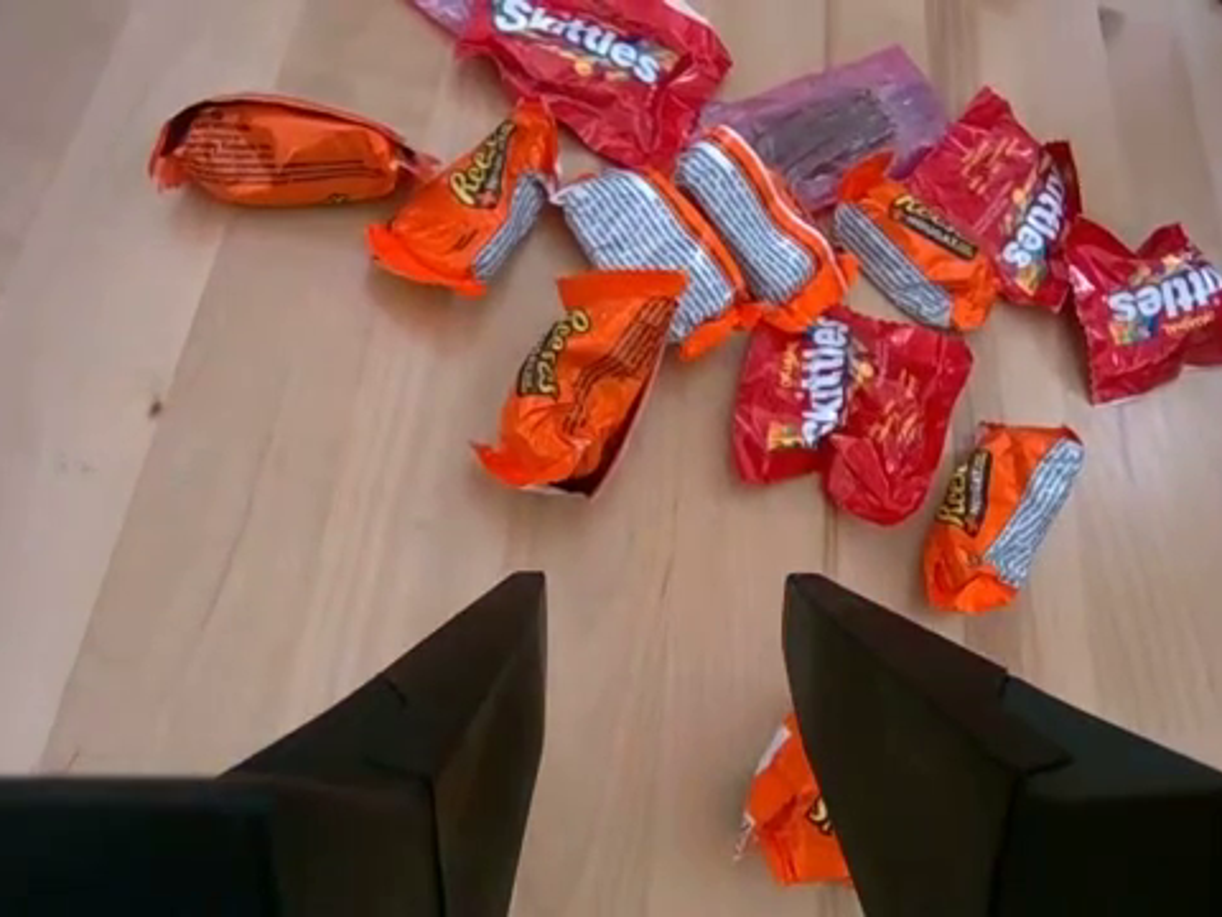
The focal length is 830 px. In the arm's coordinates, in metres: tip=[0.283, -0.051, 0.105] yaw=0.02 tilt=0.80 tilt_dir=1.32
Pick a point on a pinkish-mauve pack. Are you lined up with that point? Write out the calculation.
Pinkish-mauve pack: pixel (856, 110)
Spot straight below the gripper: (531, 713)
Offset right in the image ≈ 0.115 m
Offset up in the image ≈ 0.223 m
Image right, in the arm's axes = (cos(yaw), sin(yaw)) = (cos(0.02), sin(0.02)) = (1.000, 0.020)
Image up, in the arm's axes = (-sin(yaw), cos(yaw)) = (-0.020, 1.000)
Move = offset right * image right + offset up * image up = 0.115 * (1.000, 0.020) + 0.223 * (-0.020, 1.000) = (0.111, 0.225) m
New position = tip + move = (0.283, -0.051) + (0.111, 0.225) = (0.394, 0.174) m
Length of the move = sqrt(0.111^2 + 0.225^2) = 0.251 m
Lined up (within 0.02 m)? 0.251 >= 0.02, so no
